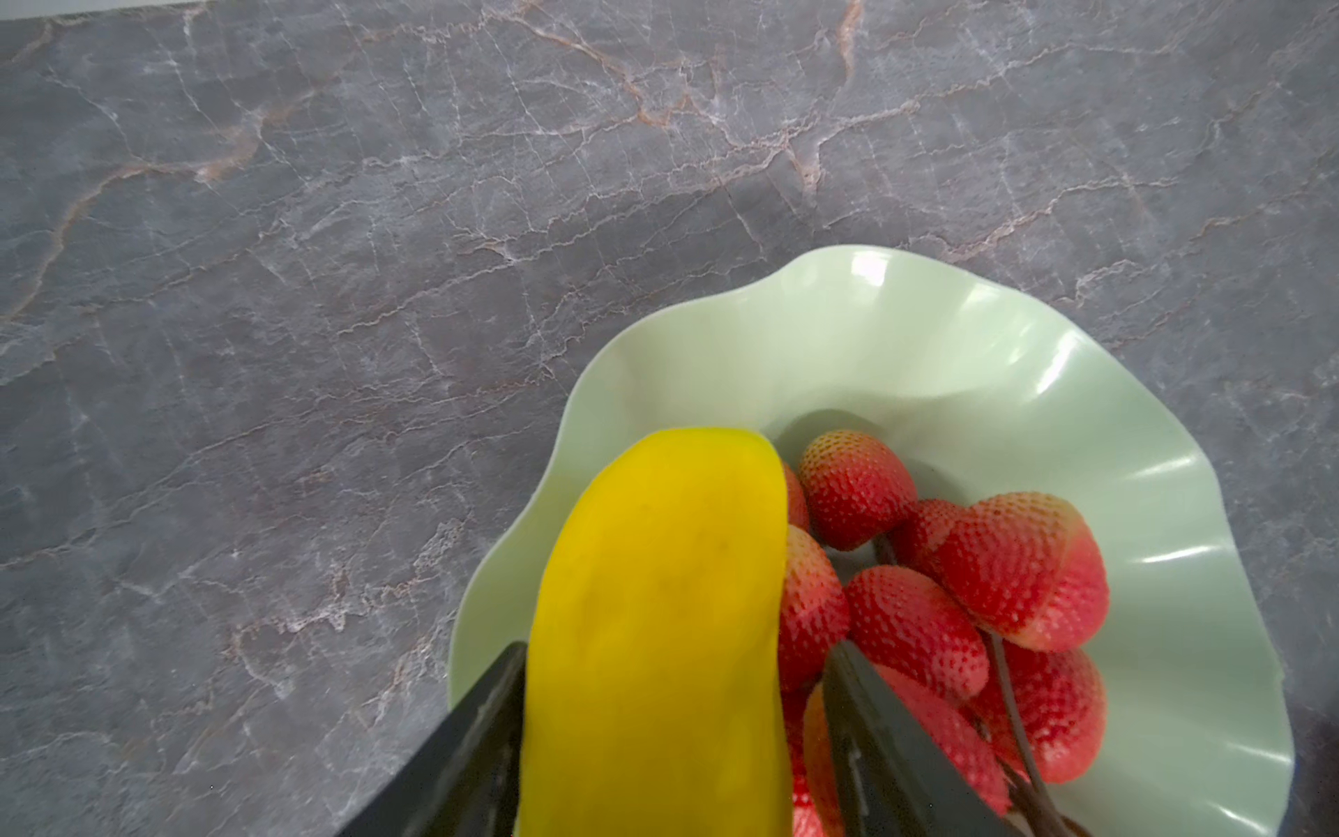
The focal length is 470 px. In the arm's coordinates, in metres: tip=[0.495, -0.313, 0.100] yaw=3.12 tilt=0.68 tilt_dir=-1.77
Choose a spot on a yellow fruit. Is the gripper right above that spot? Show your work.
Yellow fruit: at (651, 616)
Spot straight below the gripper: (674, 672)
Offset right in the picture ≈ -0.006 m
Offset up in the picture ≈ 0.013 m
Picture right, in the arm's axes = (cos(yaw), sin(yaw)) = (cos(3.12), sin(3.12)) = (-1.000, 0.022)
Picture up, in the arm's axes = (-sin(yaw), cos(yaw)) = (-0.022, -1.000)
Move = offset right · picture right + offset up · picture up = -0.006 · (-1.000, 0.022) + 0.013 · (-0.022, -1.000) = (0.006, -0.013) m
New position = tip + move = (0.495, -0.313) + (0.006, -0.013) = (0.501, -0.326) m
Length of the move = √(0.006² + (-0.013)²) = 0.014 m
Lined up (within 0.02 m)? 0.014 < 0.02, so yes
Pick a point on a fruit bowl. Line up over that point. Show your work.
Fruit bowl: at (941, 349)
Spot straight below the gripper: (674, 672)
Offset right in the picture ≈ 0.094 m
Offset up in the picture ≈ 0.078 m
Picture right, in the arm's axes = (cos(yaw), sin(yaw)) = (cos(3.12), sin(3.12)) = (-1.000, 0.022)
Picture up, in the arm's axes = (-sin(yaw), cos(yaw)) = (-0.022, -1.000)
Move = offset right · picture right + offset up · picture up = 0.094 · (-1.000, 0.022) + 0.078 · (-0.022, -1.000) = (-0.096, -0.076) m
New position = tip + move = (0.495, -0.313) + (-0.096, -0.076) = (0.399, -0.389) m
Length of the move = √((-0.096)² + (-0.076)²) = 0.122 m
Lined up already (within 0.02 m)? 0.122 ≥ 0.02, so no
